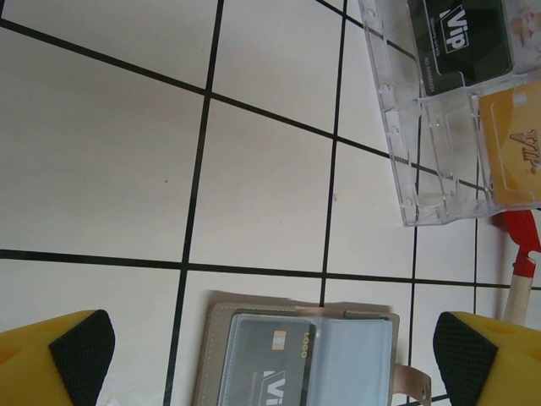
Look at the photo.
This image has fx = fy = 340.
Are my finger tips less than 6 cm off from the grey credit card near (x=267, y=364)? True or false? false
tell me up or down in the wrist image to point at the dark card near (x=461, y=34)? up
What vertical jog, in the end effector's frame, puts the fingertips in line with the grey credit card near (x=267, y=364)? 9.7 cm down
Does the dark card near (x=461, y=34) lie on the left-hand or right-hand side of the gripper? right
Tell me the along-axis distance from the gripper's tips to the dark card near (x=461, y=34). 20.7 cm
